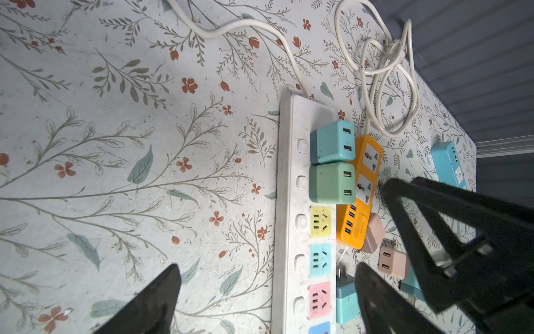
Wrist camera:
Question: To fix the centring error on the orange power strip, should the camera be rotated right or left?
Answer: Right.

Question: Suppose you stand behind the camera facing the same way. Which shoulder, left or right, is the orange power strip farther from?
Answer: Left.

